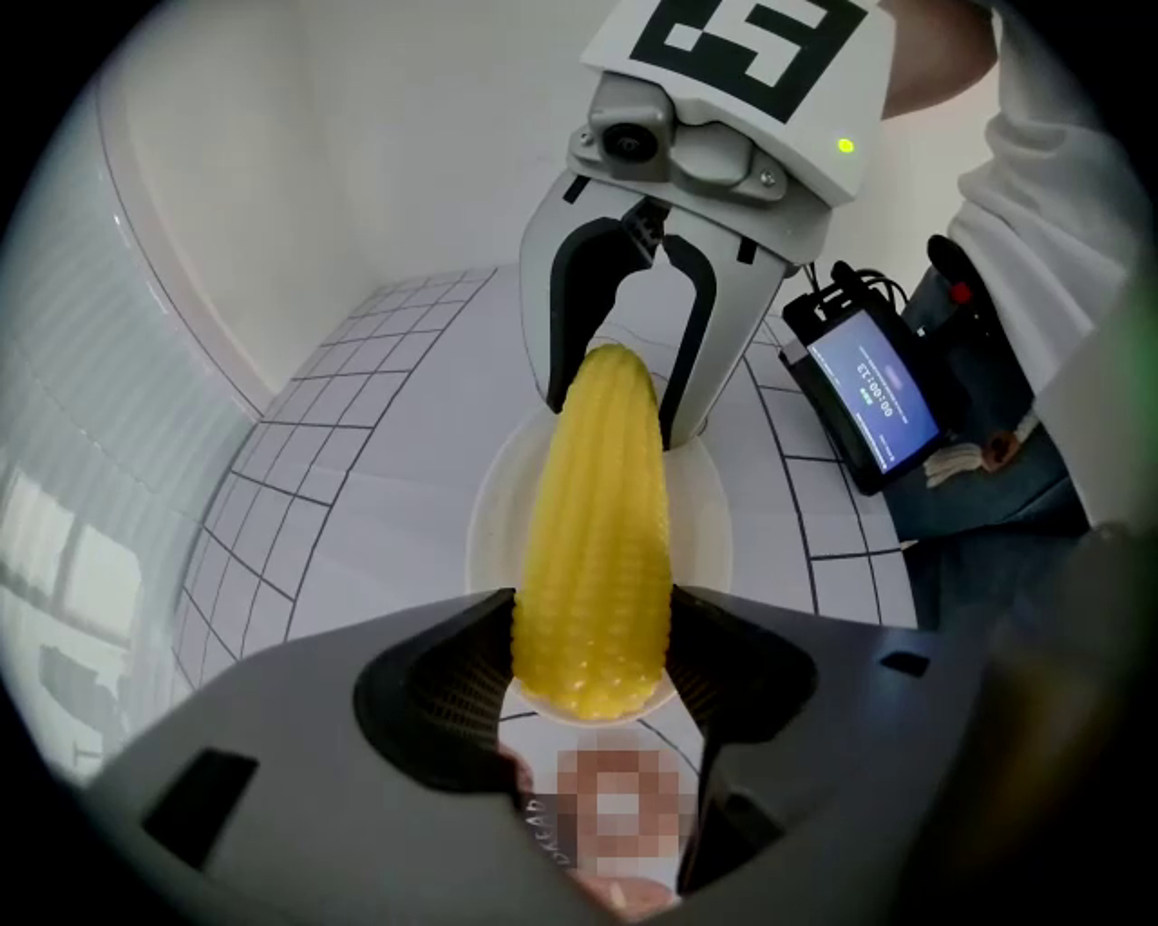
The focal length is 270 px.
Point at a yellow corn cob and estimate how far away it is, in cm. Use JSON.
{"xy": [592, 606], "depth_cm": 6.8}
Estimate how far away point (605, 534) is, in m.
0.079
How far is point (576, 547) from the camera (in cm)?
7.7
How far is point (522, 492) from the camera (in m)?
0.143
